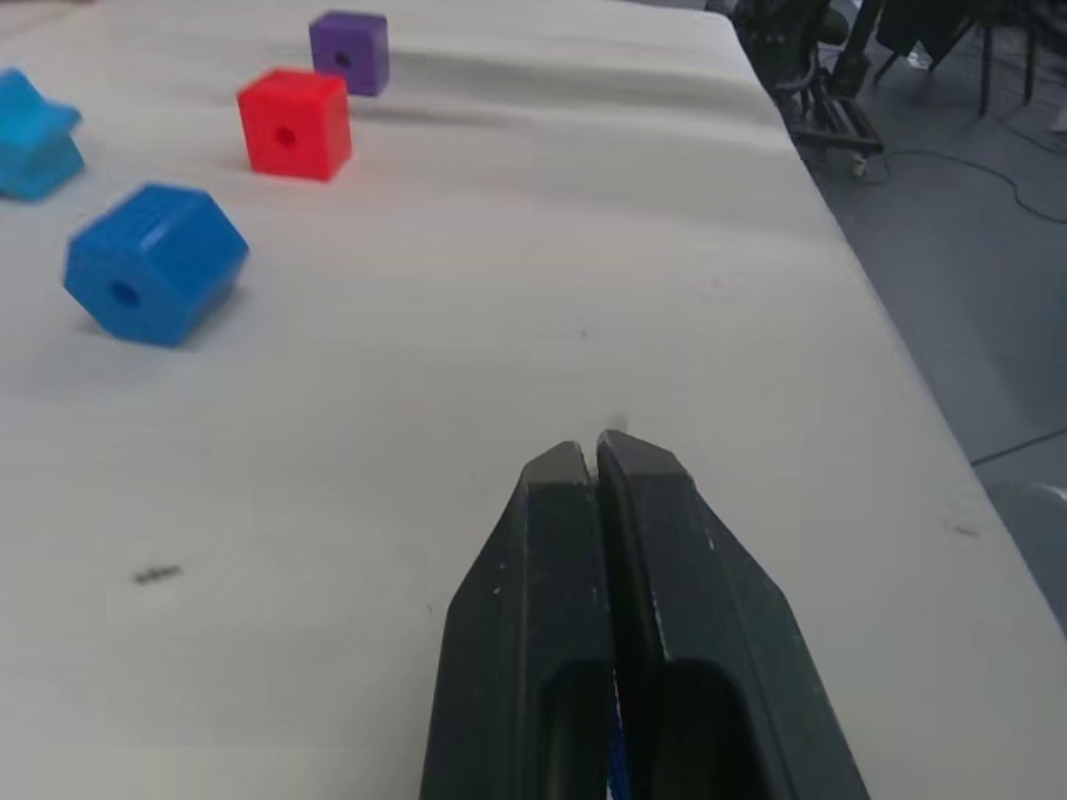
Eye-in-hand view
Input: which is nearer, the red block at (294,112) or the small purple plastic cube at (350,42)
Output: The red block, by the look of it.
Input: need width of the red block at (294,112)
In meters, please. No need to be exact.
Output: Maybe 0.04 meters.
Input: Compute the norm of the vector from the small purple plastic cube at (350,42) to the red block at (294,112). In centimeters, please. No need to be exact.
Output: They're about 9 centimeters apart.
